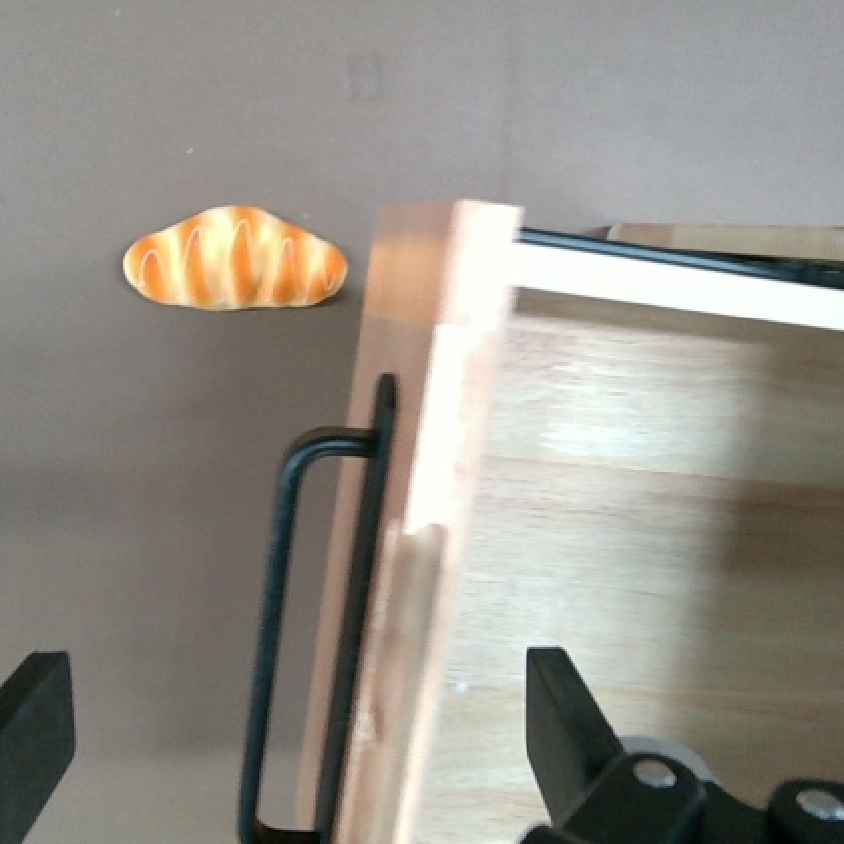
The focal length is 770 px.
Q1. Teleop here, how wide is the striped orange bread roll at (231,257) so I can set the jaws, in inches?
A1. The real width of the striped orange bread roll at (231,257) is roughly 2.4 in.

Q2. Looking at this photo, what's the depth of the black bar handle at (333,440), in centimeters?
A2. The black bar handle at (333,440) lies at roughly 25.2 cm from the camera.

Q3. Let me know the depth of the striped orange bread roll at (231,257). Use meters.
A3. In camera coordinates, the striped orange bread roll at (231,257) has a depth of 0.460 m.

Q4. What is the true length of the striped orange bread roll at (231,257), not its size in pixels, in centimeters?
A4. The longest side of the striped orange bread roll at (231,257) is approximately 13.3 cm.

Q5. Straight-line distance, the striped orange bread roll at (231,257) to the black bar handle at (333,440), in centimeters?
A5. The distance separating the striped orange bread roll at (231,257) and the black bar handle at (333,440) is roughly 23.7 cm.

